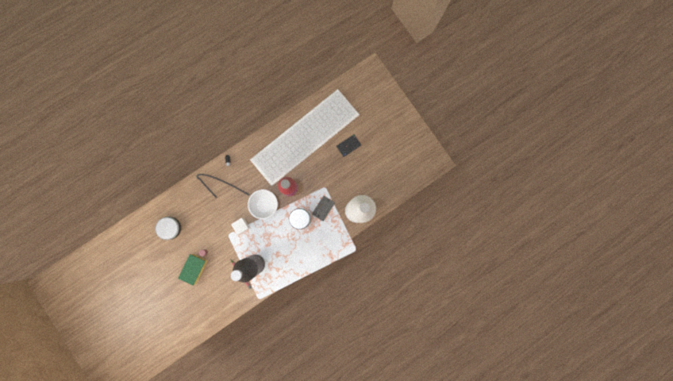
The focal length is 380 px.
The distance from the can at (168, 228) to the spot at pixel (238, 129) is 1.11 m.
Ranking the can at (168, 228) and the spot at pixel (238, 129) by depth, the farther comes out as the spot at pixel (238, 129).
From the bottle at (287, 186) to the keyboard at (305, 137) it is 0.26 m.
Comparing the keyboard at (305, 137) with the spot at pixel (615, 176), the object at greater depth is the spot at pixel (615, 176).
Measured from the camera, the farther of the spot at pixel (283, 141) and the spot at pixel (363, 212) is the spot at pixel (283, 141).
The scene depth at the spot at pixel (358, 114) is 1.47 m.
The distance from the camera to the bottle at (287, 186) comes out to 1.29 m.
